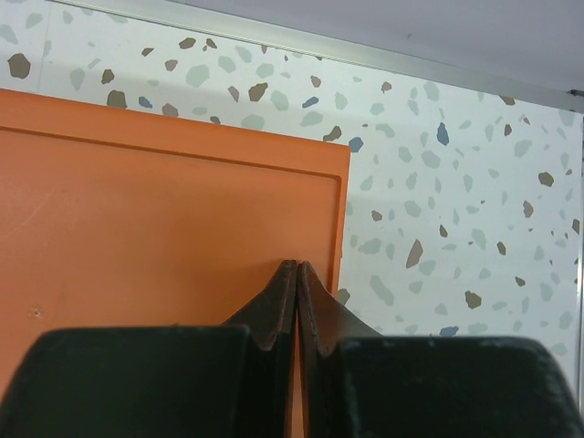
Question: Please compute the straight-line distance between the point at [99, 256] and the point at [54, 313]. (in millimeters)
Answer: 26mm

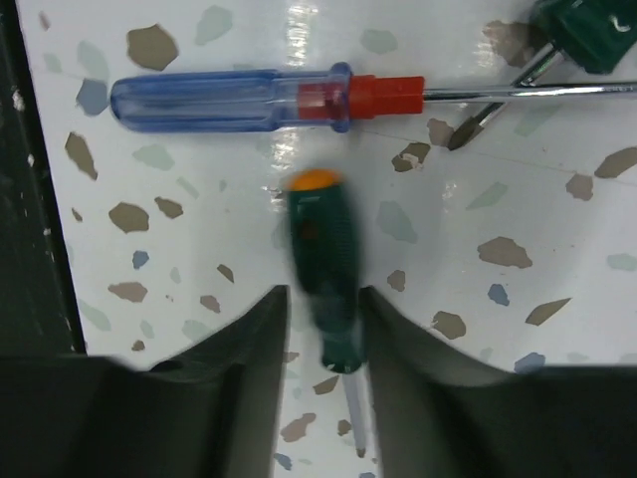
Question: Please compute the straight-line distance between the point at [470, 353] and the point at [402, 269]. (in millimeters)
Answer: 51mm

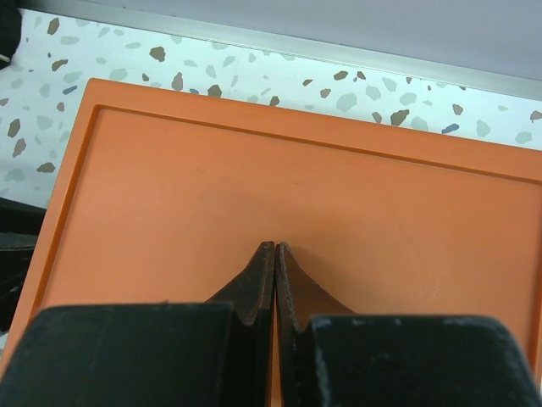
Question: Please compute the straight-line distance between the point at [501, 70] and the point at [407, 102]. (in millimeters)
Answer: 96mm

